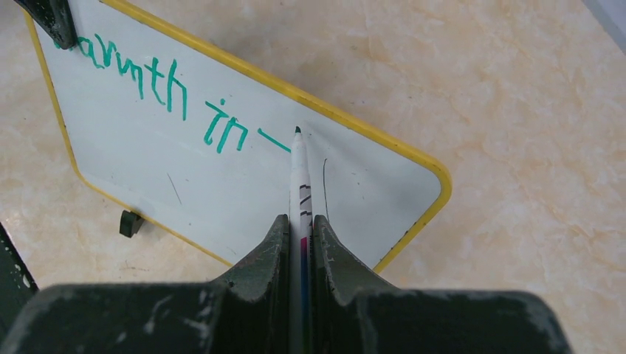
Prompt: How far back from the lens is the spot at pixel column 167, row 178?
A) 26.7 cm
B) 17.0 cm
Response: A

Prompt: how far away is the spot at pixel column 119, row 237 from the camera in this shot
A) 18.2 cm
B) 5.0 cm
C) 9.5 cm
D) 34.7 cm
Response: D

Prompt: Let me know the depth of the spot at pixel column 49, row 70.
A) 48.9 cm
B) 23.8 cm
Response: B

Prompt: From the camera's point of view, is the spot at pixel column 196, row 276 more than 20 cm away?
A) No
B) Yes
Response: B

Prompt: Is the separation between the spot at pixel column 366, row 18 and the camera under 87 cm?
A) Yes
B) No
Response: A

